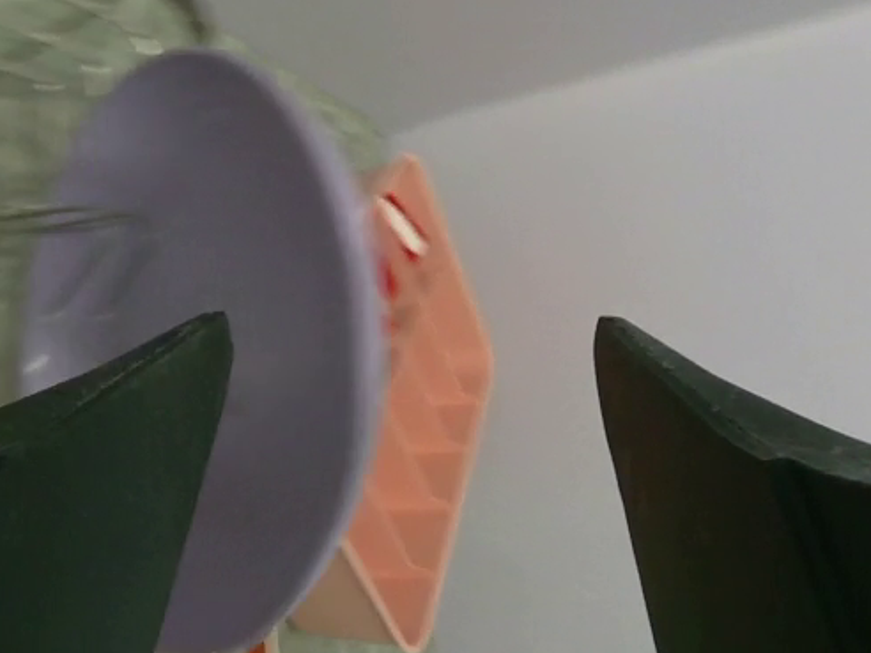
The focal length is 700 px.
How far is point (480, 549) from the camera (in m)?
0.666
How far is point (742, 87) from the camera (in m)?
0.621
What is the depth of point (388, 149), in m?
0.751
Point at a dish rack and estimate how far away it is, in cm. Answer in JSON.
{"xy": [409, 570], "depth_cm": 47.1}
